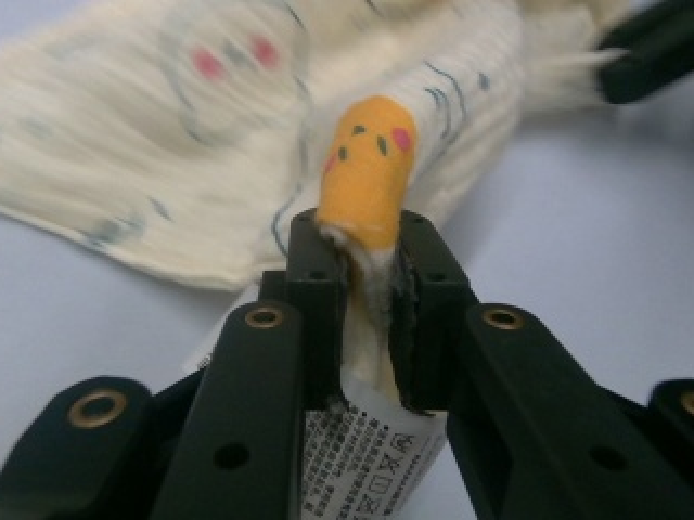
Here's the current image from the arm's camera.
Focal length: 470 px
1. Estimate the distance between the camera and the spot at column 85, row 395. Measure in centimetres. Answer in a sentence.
Along the camera's viewing axis, the spot at column 85, row 395 is 6.0cm out.
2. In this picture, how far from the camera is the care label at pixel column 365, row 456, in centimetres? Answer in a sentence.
The care label at pixel column 365, row 456 lies at roughly 8.9cm from the camera.
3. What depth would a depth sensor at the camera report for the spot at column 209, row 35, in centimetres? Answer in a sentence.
The depth of the spot at column 209, row 35 is 17.9cm.
